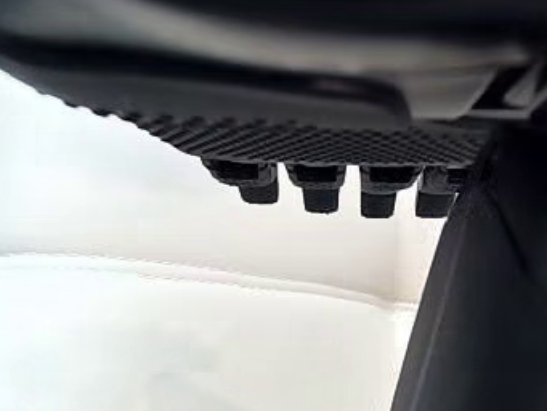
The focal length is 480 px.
[request] Of point (68, 307) and point (268, 82), which has the smaller depth?
[reply] point (268, 82)
[request] Point (158, 97) — depth? No need to be exact.
[reply] 0.06 m
[request] Camera distance of point (385, 280)? No need to be exact.
[reply] 0.40 m
[request] how far is point (68, 307) from point (268, 82) in real life
No need to be exact.
[reply] 0.25 m
[request] Could you figure out which of point (12, 389) and point (355, 119) is farther away?
[reply] point (12, 389)
